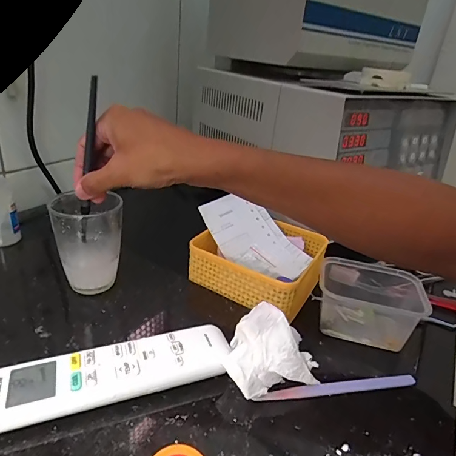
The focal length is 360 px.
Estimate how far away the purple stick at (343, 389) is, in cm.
28.9
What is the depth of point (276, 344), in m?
0.247
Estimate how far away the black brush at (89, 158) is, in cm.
32.2
